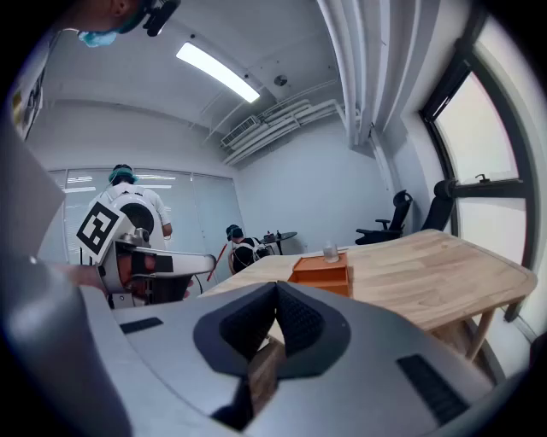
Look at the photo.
How far off is pixel (x=279, y=245) from whoever took this picture? A rough figure will do. Write numbers in words.
Two hundred forty-four centimetres.
What's the range from the camera to pixel (x=242, y=212)? A rough figure will do. Write numbers in words.
Three hundred twenty-four centimetres.
depth check: pixel (x=380, y=203) vs pixel (x=325, y=130), which is farther
Pixel (x=325, y=130).
How far away from the viewer does pixel (x=306, y=239) sit? A rough figure will do. Write numbers in words.
Two hundred fifty-eight centimetres.
Estimate the camera's range to pixel (x=364, y=148). A rough figure will do. Write numbers in words.
One hundred eighty-six centimetres.
i need the depth for pixel (x=231, y=171)
A rough figure will do. Write numbers in words.
Three hundred five centimetres.
